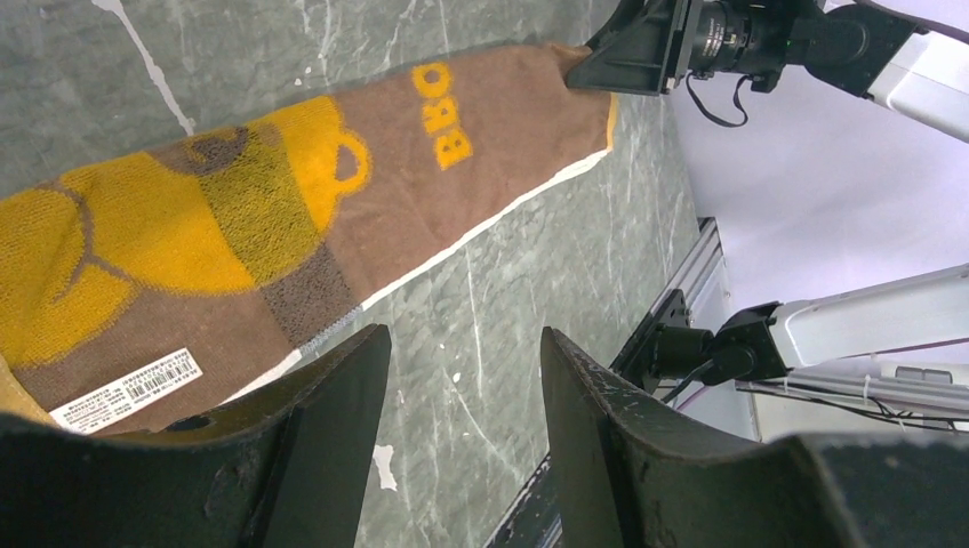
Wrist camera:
Seen from the wrist camera, is moving the small white scrap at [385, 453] toward the cloth at [213, 244] a move to the right or to the left?
left

Which direction in the image, down or up, should the small white scrap be moved toward the cloth at [213, 244]?
up

